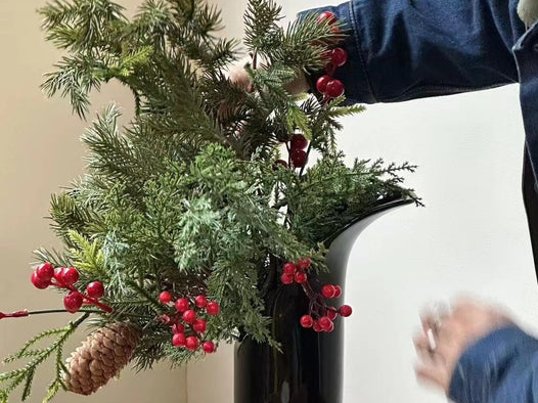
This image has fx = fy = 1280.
real distance the pine cone @ (100, 357) to the surface at (337, 278): 21.9 cm.
the pine cone @ (100, 357) camera depth: 100.5 cm.
distance the surface at (295, 391) to the surface at (0, 99): 56.2 cm.
farther from camera (the surface at (0, 99) vs the surface at (337, 278)): The surface at (0, 99).
depth of the surface at (409, 17): 110.1 cm.
the surface at (295, 391) distance from lens: 109.5 cm.
